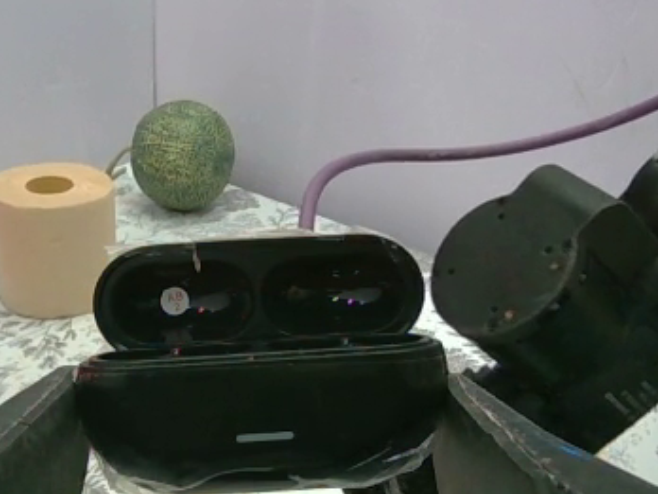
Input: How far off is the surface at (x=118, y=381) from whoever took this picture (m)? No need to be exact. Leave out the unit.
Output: 0.12
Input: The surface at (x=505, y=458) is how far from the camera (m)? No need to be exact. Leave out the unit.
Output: 0.10
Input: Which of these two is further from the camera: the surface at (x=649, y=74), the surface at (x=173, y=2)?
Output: surface at (x=173, y=2)
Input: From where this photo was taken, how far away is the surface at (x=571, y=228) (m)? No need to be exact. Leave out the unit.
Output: 0.26
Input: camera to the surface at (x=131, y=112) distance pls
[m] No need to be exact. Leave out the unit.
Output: 0.99
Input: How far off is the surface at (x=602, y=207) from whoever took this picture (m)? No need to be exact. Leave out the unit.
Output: 0.26
